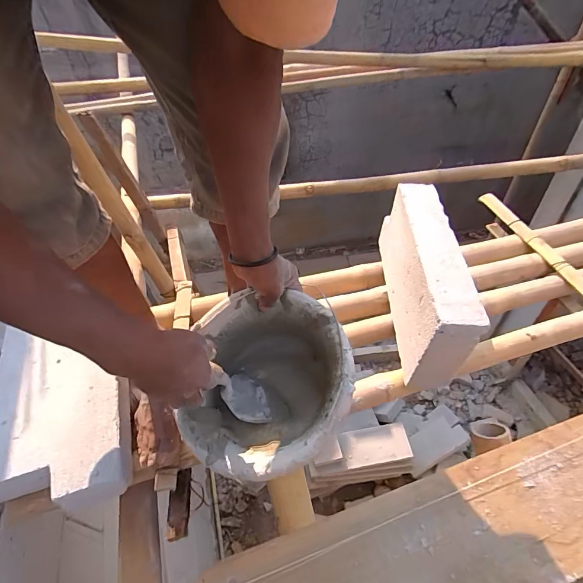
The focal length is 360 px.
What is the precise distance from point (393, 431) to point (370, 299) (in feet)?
6.013

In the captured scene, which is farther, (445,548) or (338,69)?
(338,69)

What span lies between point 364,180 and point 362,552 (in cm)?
125.8

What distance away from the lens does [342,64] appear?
2.094 meters

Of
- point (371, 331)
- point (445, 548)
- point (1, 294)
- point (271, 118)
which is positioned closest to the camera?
point (1, 294)

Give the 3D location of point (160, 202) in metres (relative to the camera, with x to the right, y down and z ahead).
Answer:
(-0.492, -0.336, 1.359)

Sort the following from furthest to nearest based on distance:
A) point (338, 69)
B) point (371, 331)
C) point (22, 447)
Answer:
point (338, 69), point (371, 331), point (22, 447)

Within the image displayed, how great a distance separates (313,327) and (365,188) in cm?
101.4

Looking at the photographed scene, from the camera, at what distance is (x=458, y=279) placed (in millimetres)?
594

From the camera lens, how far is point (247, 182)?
1.418 ft

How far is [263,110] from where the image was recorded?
0.393 metres

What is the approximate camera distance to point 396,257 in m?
0.789

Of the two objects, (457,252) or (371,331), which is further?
(371,331)

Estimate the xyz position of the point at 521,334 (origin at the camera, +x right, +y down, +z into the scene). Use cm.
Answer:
(48.6, 9.1, 76.3)

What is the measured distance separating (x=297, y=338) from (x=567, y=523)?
422 mm

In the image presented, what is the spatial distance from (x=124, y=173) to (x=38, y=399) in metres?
0.766

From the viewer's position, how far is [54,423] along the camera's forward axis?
0.584 metres

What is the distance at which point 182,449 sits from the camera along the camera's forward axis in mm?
612

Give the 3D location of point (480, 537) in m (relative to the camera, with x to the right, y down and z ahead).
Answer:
(0.165, 0.216, 0.316)

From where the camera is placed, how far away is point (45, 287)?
28.9cm

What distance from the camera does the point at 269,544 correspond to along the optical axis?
0.329m

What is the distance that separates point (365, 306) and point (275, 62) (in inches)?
22.67
